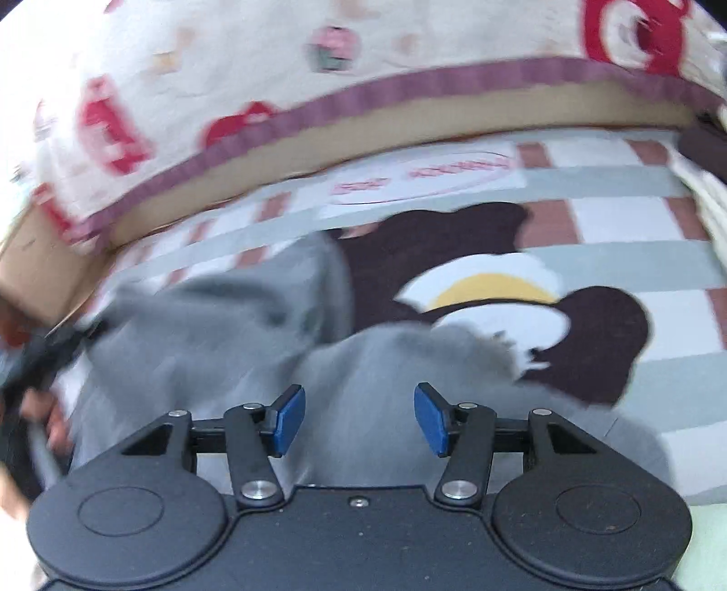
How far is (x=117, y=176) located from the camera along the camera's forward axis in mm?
600

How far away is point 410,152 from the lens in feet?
1.629

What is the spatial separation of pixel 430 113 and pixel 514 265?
0.842 feet

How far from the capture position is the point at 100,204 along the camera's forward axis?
0.681m

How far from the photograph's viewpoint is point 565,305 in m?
0.291

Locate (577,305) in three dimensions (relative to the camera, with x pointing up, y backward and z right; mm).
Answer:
(8, -285, 213)

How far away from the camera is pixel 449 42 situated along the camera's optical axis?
1.061ft

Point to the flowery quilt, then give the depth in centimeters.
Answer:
[227,68], 39.4 centimeters

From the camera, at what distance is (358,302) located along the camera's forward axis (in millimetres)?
383

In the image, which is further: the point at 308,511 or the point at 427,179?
the point at 427,179

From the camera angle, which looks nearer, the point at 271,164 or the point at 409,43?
the point at 409,43

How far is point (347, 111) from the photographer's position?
445 millimetres

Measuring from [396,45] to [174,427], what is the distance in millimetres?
474

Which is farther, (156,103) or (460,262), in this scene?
(156,103)

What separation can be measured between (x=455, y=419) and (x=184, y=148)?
0.658 m

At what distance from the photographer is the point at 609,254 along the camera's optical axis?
300 millimetres

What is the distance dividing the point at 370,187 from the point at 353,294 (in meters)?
0.234

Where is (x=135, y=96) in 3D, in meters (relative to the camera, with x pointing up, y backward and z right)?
(0.398, -0.431, -0.407)

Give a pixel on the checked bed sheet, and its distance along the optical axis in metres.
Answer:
(636,218), 0.303 metres
